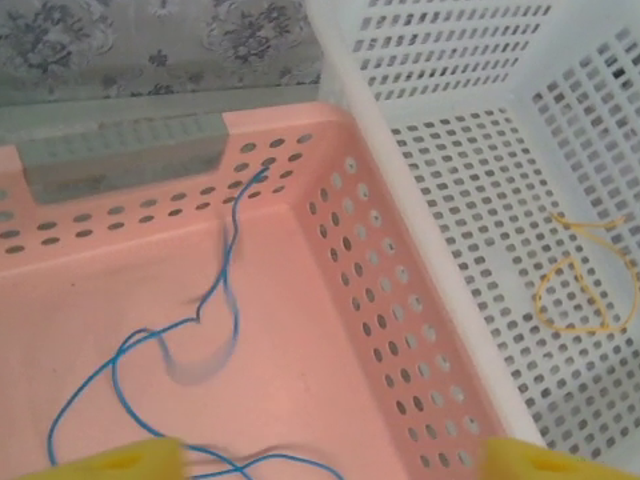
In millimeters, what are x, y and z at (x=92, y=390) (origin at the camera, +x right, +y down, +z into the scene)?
(-105, 70, 238)

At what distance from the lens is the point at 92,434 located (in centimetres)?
23.1

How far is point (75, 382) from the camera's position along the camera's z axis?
237 mm

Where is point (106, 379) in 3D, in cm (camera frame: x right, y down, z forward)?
(-10.1, 6.6, 24.2)

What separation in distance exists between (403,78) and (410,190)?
156mm

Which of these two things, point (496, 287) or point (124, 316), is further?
point (496, 287)

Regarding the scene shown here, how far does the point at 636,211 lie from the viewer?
377 millimetres

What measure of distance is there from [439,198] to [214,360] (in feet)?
0.620

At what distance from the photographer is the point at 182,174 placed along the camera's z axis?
0.784ft

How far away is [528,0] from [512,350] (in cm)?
23.1

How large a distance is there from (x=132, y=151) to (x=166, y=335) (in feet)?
0.318

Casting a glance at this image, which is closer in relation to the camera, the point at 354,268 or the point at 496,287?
the point at 354,268

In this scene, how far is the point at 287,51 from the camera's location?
1.134 feet

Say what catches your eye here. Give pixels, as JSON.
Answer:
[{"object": "yellowish cable", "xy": [584, 294]}, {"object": "sorted blue cable", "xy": [224, 267]}]

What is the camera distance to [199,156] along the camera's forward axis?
23.3 centimetres

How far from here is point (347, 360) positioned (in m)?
0.289

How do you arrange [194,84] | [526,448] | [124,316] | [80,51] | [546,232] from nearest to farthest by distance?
[526,448], [124,316], [80,51], [194,84], [546,232]

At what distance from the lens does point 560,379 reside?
0.338 m
